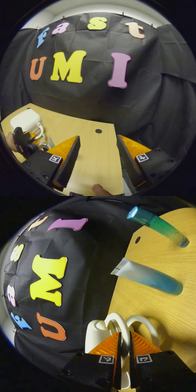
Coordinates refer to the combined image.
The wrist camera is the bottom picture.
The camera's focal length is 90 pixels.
- Looking at this photo, what's the depth of point (x=79, y=325) (mm)? Answer in JSON.
- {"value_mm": 621}
- checking depth order, point (x=124, y=351) or point (x=67, y=281) nearer the camera? Answer in JSON.
- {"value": "point (x=124, y=351)"}
- How much more remote from the camera is point (x=108, y=251) than point (x=128, y=310) (mm)? Answer in JSON.
- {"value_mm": 163}
- How far is point (x=108, y=251) located from point (x=111, y=258) (mm)? Answer in JSON.
- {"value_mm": 60}
- Give me the depth of point (x=111, y=258). [mm] Answer in JSON.
- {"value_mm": 499}
- How far does point (x=71, y=238) lie from the point of view of this shot (mm)? Answer in JSON.
- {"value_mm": 457}
